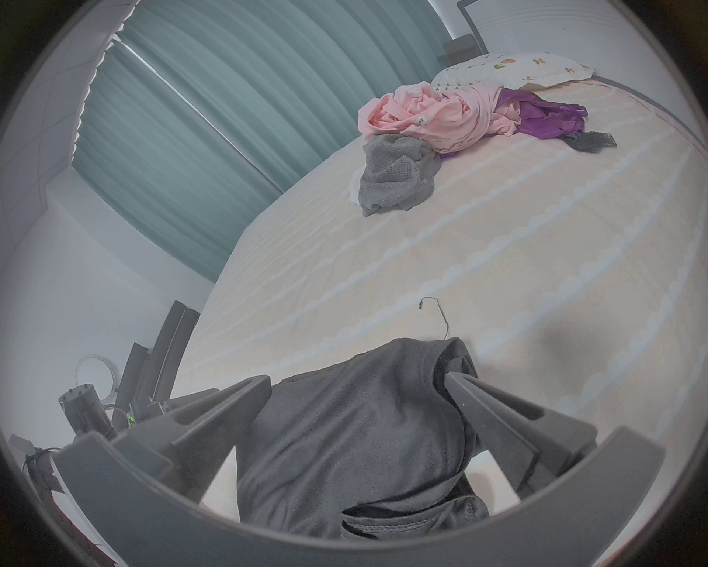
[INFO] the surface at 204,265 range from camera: 195.8 cm
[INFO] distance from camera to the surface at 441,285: 18.5 cm
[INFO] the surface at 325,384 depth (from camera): 17.5 cm
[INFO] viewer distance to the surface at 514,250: 15.3 cm
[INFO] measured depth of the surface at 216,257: 188.4 cm
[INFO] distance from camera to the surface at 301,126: 104.8 cm
